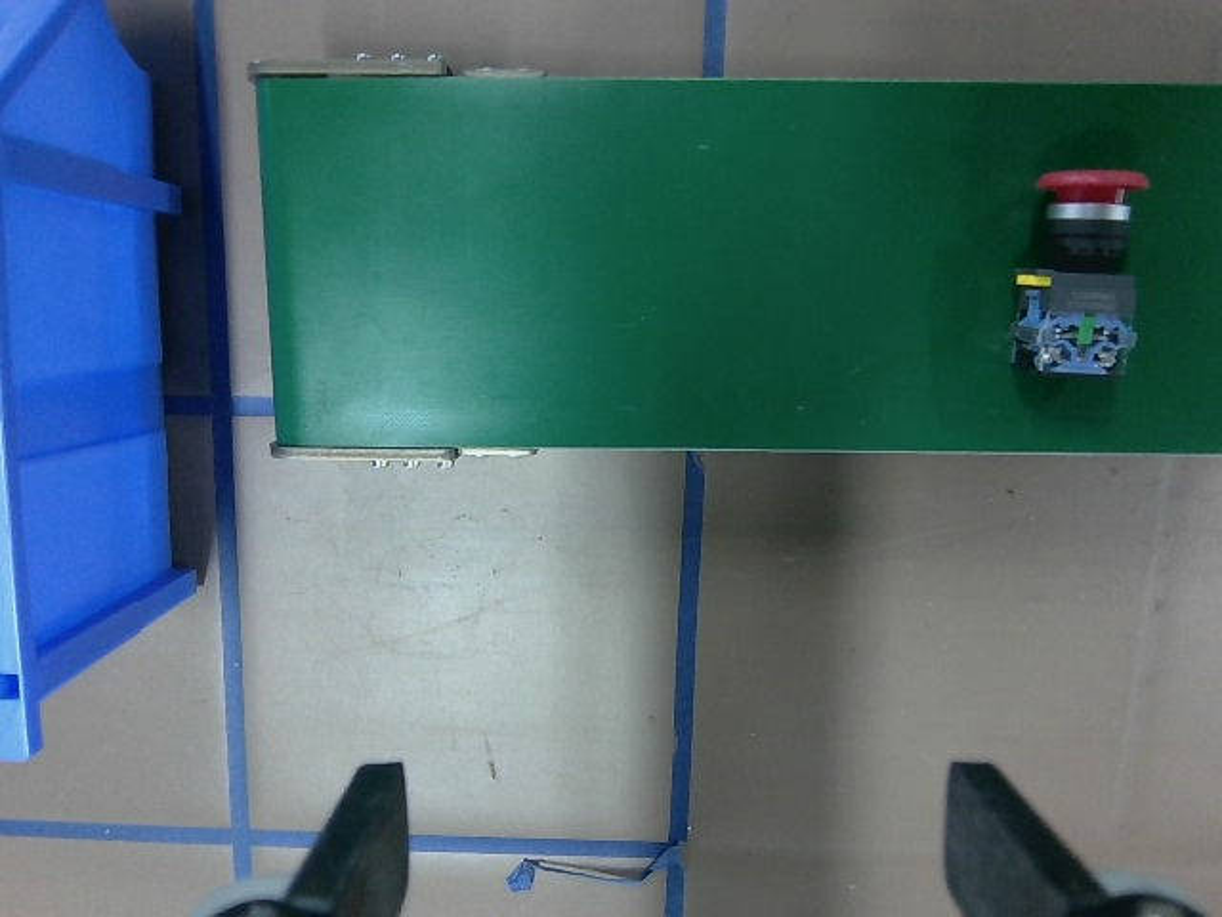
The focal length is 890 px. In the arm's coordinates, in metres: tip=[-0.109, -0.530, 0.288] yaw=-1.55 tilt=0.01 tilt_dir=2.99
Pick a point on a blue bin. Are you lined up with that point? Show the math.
Blue bin: pixel (86, 574)
Spot straight below the gripper: (645, 504)
Offset right in the picture ~ -0.241 m
Offset up in the picture ~ -0.012 m
Picture right, in the arm's axes = (cos(yaw), sin(yaw)) = (cos(-1.55), sin(-1.55)) = (0.021, -1.000)
Picture up, in the arm's axes = (-sin(yaw), cos(yaw)) = (1.000, 0.021)
Move = offset right * picture right + offset up * picture up = -0.241 * (0.021, -1.000) + (-0.012) * (1.000, 0.021) = (-0.017, 0.241) m
Target = tip + move = (-0.109, -0.530) + (-0.017, 0.241) = (-0.126, -0.289) m
Length of the move = sqrt((-0.017)**2 + 0.241**2) = 0.242 m
Lined up (within 0.02 m)? 0.242 >= 0.02, so no
